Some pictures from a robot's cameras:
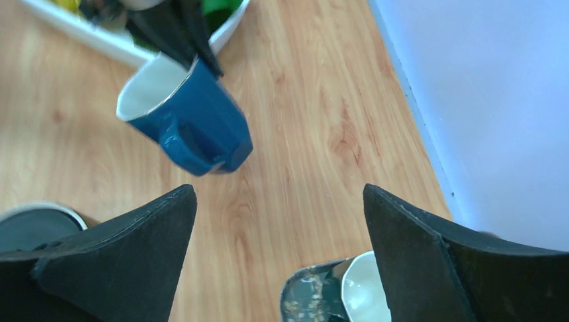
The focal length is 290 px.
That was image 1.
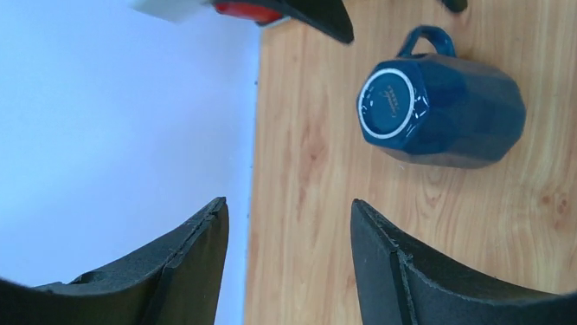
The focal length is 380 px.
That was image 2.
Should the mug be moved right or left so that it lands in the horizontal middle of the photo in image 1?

Right.

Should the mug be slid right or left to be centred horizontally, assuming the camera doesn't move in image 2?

Left.

